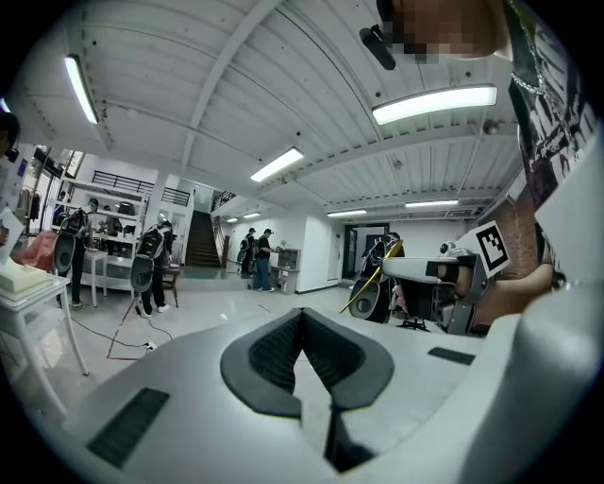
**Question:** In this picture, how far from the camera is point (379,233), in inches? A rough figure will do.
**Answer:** about 207 in

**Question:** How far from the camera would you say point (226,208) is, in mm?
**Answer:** about 5256 mm

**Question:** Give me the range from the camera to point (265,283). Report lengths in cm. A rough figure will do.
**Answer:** about 377 cm

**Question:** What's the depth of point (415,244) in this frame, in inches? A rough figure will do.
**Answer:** about 157 in

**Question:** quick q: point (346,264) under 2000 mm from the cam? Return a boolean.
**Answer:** false

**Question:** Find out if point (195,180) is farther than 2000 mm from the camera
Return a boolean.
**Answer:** true

